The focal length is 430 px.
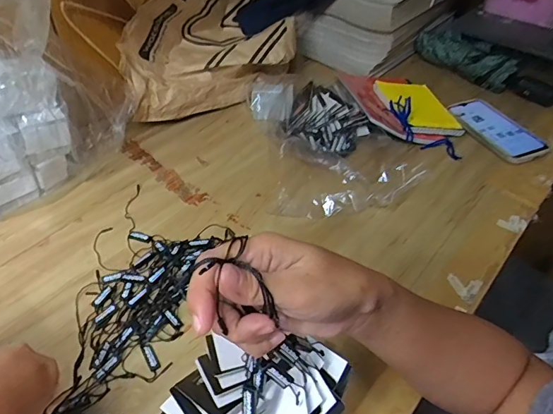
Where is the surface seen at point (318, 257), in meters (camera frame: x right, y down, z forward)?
(0.023, 0.028, 0.239)

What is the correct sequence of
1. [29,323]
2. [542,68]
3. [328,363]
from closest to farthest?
[328,363] < [29,323] < [542,68]

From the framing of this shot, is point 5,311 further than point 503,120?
No

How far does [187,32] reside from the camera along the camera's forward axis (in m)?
0.73

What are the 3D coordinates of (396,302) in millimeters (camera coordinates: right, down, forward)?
(75, 59, 269)

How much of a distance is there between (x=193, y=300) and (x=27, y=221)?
426 mm

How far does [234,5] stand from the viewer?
788 millimetres

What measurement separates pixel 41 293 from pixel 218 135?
0.34m

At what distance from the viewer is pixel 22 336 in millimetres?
422

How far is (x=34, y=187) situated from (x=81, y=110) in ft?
0.40

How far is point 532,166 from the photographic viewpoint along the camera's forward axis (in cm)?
63.0

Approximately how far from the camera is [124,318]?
17.37 inches

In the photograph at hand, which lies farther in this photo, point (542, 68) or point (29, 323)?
point (542, 68)

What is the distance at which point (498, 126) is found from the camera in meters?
0.69

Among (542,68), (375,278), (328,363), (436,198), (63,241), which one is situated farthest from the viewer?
(542,68)

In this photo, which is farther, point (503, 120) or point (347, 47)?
point (347, 47)

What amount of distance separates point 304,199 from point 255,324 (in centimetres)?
33.9

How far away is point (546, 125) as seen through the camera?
0.76 m

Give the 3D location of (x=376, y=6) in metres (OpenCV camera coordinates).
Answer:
(0.173, -0.346, 0.745)

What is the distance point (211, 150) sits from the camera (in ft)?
2.11

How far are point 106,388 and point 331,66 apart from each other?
0.69m

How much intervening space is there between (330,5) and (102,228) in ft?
1.88

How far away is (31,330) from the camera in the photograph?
16.85 inches
